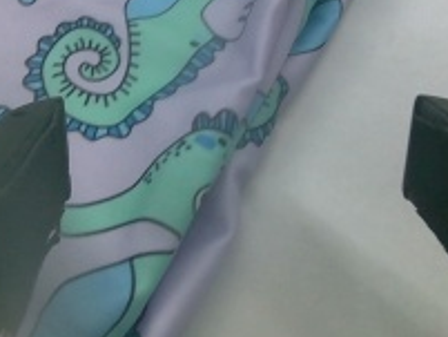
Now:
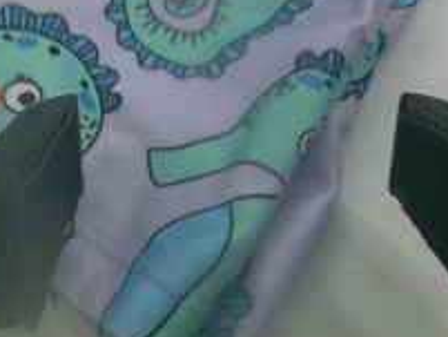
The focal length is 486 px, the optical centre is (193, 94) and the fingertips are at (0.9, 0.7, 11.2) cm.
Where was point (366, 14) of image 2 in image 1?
[257, 73]
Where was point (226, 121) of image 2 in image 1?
[129, 178]
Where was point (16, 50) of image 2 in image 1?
out of view
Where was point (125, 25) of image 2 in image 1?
[42, 92]
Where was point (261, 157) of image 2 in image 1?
[160, 214]
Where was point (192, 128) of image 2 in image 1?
[99, 185]
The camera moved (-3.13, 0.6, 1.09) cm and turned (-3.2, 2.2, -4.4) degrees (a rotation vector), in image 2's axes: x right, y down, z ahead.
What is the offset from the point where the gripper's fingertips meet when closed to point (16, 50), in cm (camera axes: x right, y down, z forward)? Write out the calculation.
Same point in image 1: out of view, so can't triangulate
Depth by eye ≈ 13.6 cm
Right of the camera = (x − centre x) × depth ÷ focal length = (16 − 193) × 13.6 ÷ 486 = -5.0 cm
Down from the camera = (y − centre y) × depth ÷ focal length = (50 − 94) × 13.6 ÷ 486 = -1.2 cm
From the fingertips = (right, down, depth) − fingertips = (-5.0, -1.2, 13.6) − (0.9, 0.7, 11.2) = (-5.9, -1.9, 2.4) cm
Is that point where the fingertips would close? no
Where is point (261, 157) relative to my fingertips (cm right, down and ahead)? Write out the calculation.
Same point in image 1: (160, 214)
Lens distortion: small
Without the rotation = (160, 214) rotated by (3.2, -2.2, 4.4) degrees = (134, 182)
Shift in x = 134 − 261 = -127 px
Pixels from centre = 134 − 193 = -59 px
Depth = (focal length × move right − pixels from centre × move ahead) ÷ shift = (486 × (-3.13) − (-59) × 1.09) ÷ (-127) = (-1521.18 − (-64.31)) ÷ (-127) = -1456.87 ÷ (-127) = 11.5 cm
Right of the camera = (x − centre x) × depth ÷ focal length = (261 − 193) × 11.5 ÷ 486 = 1.6 cm
Down from the camera = (y − centre y) × depth ÷ focal length = (157 − 94) × 11.5 ÷ 486 = 1.5 cm
From the fingertips = (right, down, depth) − fingertips = (1.6, 1.5, 11.5) − (0.9, 0.7, 11.2) = (0.7, 0.8, 0.3) cm
Is that point where the fingertips would close? yes
